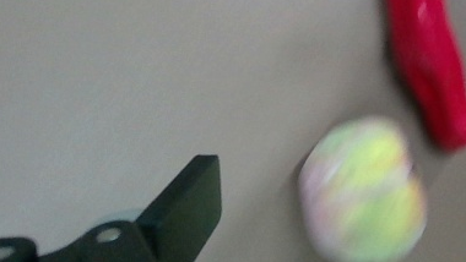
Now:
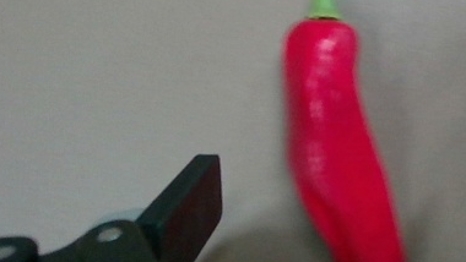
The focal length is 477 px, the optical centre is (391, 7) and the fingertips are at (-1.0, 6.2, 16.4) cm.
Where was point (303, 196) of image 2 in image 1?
[406, 74]
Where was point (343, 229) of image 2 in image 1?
[438, 93]
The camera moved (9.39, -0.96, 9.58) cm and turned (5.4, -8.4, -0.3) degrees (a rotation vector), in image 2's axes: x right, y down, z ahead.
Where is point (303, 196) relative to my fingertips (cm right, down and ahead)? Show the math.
In image 1: (406, 74)
Lens distortion: small
Without the rotation = (406, 74) rotated by (-5.4, 8.4, 0.3) degrees = (477, 122)
Shift in x = 477 - 303 = 174 px
Pixels from centre = 477 - 391 = 86 px
Depth = (focal length * move right - pixels from centre * move ahead) / shift = (477 * 9.39 - 86 * 9.58) / 174 = (4479.03 - 823.88) / 174 = 3655.15 / 174 = 21.0 cm
Right of the camera = (x - centre x) * depth / focal length = (303 - 391) * 21.0 / 477 = -3.9 cm
Down from the camera = (y - centre y) * depth / focal length = (196 - 7) * 21.0 / 477 = 8.3 cm
From the fingertips = (right, down, depth) - fingertips = (-3.9, 8.3, 21.0) - (-1.0, 6.2, 16.4) = (-2.9, 2.1, 4.6) cm
Between the fingers? no
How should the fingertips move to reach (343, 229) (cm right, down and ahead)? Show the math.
In image 1: (438, 93)
Lens distortion: small
Without the rotation = (438, 93) rotated by (-5.4, 8.4, 0.3) degrees = (512, 144)
Shift in x = 512 - 343 = 169 px
Pixels from centre = 512 - 391 = 121 px
Depth = (focal length * move right - pixels from centre * move ahead) / shift = (477 * 9.39 - 121 * 9.58) / 169 = (4479.03 - 1159.18) / 169 = 3319.85 / 169 = 19.6 cm
Right of the camera = (x - centre x) * depth / focal length = (343 - 391) * 19.6 / 477 = -2.0 cm
Down from the camera = (y - centre y) * depth / focal length = (229 - 7) * 19.6 / 477 = 9.1 cm
From the fingertips = (right, down, depth) - fingertips = (-2.0, 9.1, 19.6) - (-1.0, 6.2, 16.4) = (-1.0, 2.9, 3.2) cm
Between the fingers? no
